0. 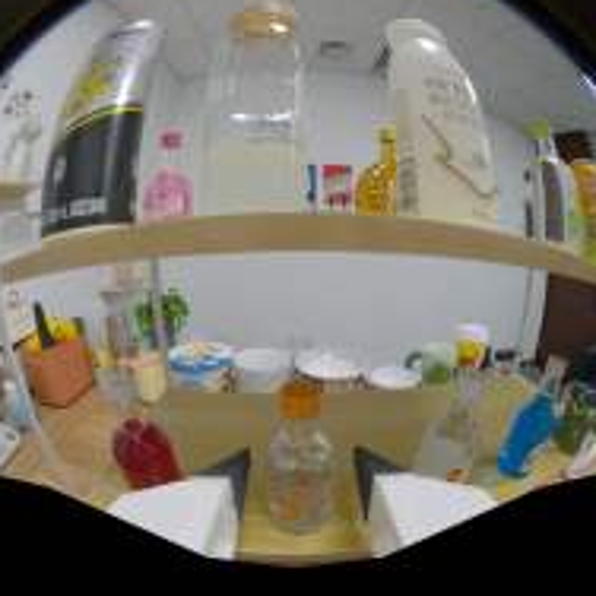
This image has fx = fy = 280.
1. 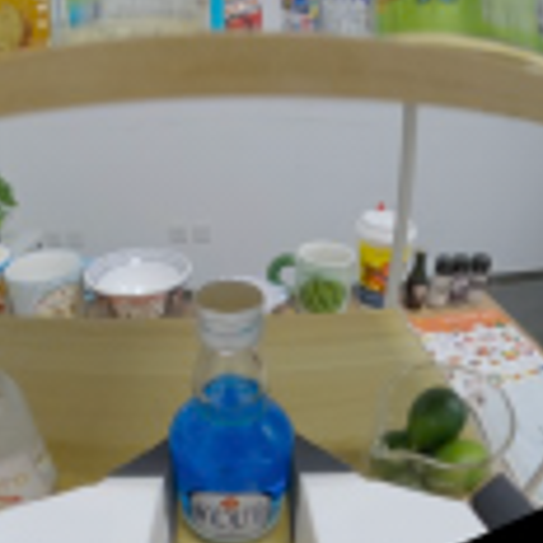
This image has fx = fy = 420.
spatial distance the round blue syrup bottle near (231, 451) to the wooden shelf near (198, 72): 0.098 meters.
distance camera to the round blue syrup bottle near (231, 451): 0.110 meters.
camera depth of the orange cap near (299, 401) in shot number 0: 0.112 meters.
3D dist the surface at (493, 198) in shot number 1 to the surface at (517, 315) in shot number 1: 0.709 meters.
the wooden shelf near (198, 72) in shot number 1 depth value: 0.058 meters.
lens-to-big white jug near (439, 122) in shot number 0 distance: 0.091 meters.
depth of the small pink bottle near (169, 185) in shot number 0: 0.191 meters.
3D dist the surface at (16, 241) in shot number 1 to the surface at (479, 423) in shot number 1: 1.508 meters.
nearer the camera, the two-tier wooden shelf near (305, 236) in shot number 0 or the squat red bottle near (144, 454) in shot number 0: The two-tier wooden shelf.
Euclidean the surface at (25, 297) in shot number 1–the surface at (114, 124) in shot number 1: 1.496 meters.
